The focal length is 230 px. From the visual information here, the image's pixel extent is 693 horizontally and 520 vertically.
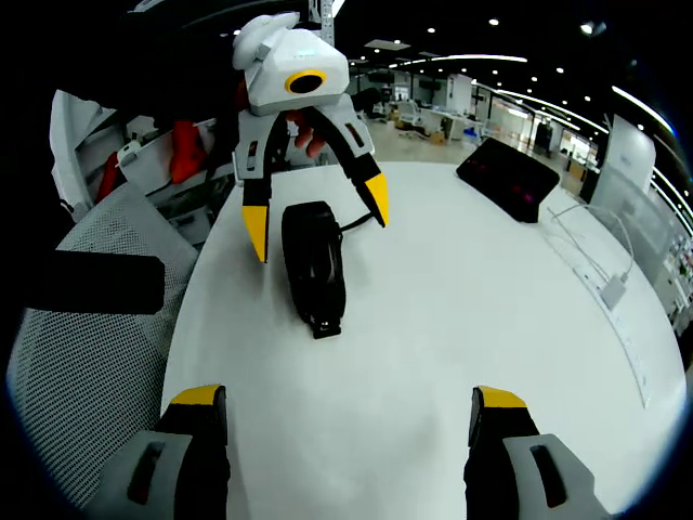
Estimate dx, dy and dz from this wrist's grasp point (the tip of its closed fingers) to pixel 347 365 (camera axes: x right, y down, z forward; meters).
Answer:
(-0.006, 0.012, 0.049)

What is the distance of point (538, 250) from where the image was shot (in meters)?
0.264

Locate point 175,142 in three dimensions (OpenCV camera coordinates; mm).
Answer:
(-932, -710, 813)

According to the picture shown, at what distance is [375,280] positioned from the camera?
0.782 ft

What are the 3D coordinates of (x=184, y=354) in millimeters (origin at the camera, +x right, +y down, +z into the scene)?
(-164, 80, 175)

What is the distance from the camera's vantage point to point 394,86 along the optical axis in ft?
11.501

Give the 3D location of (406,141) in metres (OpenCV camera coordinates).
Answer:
(0.892, -2.078, 3.077)

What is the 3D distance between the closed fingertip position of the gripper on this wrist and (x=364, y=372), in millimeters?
48

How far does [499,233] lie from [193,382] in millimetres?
428

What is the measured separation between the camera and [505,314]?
0.194m

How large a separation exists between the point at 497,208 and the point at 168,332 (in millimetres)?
551

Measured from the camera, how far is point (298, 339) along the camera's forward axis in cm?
19.3

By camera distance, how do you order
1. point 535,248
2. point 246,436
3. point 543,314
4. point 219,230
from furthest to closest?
point 219,230 → point 535,248 → point 543,314 → point 246,436

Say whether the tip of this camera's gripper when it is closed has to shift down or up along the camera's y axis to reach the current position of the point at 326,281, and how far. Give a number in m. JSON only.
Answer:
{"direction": "up", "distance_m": 0.057}

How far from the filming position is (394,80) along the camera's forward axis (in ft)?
11.184

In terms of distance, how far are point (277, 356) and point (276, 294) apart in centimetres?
7.2

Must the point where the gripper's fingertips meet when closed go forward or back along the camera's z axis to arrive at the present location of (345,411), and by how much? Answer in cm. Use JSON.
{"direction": "forward", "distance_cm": 2.3}

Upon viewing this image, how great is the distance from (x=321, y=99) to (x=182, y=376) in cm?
26.8

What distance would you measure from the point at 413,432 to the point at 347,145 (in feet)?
0.749

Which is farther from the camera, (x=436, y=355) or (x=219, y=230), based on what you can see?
(x=219, y=230)

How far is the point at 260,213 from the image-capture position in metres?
0.170

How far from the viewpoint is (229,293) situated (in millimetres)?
232

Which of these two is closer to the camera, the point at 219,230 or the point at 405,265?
the point at 405,265

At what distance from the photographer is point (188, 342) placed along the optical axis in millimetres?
185

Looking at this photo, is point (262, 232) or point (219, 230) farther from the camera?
point (219, 230)

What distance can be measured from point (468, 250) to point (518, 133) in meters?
5.177

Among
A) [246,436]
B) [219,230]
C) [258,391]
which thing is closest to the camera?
[246,436]
